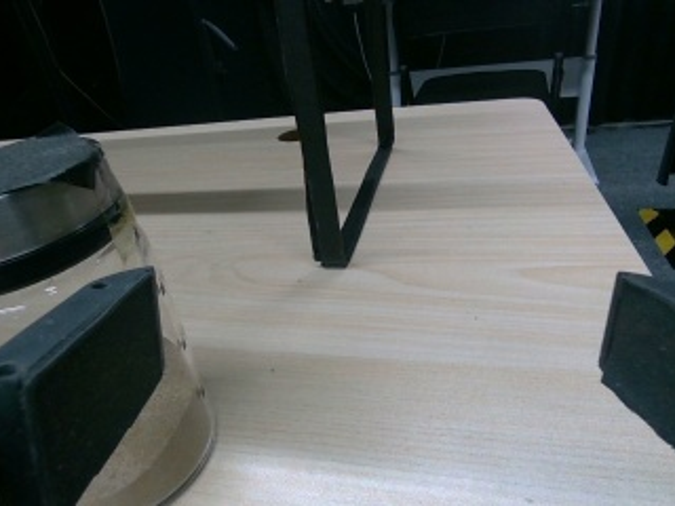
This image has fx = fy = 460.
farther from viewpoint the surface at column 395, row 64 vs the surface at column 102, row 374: the surface at column 395, row 64
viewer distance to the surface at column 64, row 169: 0.3ft
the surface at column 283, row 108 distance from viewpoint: 7.9ft
